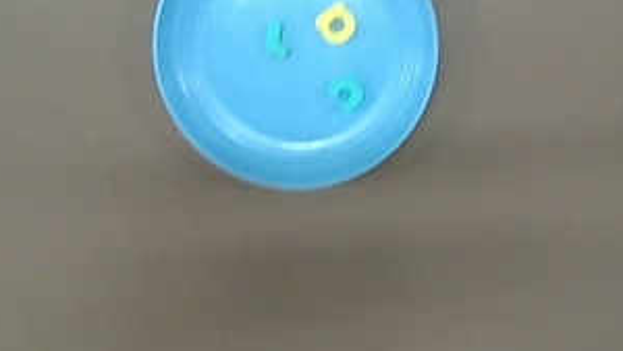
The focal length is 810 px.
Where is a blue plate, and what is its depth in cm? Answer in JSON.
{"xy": [298, 25], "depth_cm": 57.2}
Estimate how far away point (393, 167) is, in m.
0.595
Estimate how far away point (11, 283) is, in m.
0.612
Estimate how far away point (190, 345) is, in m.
0.619
